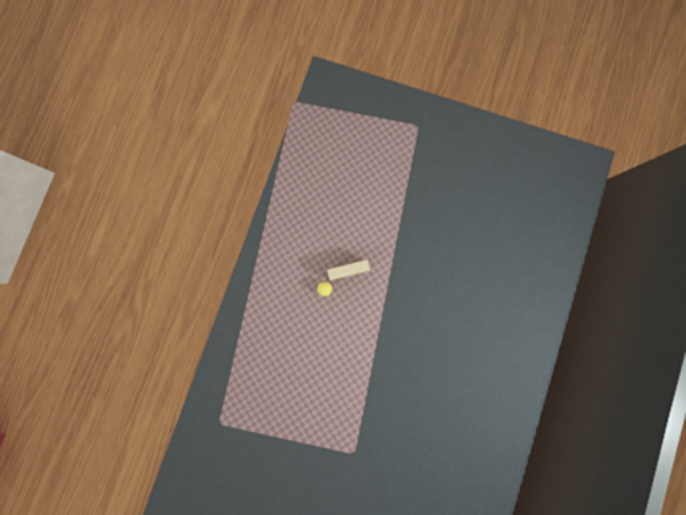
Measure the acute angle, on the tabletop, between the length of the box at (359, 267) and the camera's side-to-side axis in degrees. 14°
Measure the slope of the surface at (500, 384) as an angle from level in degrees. 0°
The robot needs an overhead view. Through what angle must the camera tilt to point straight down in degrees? 6°
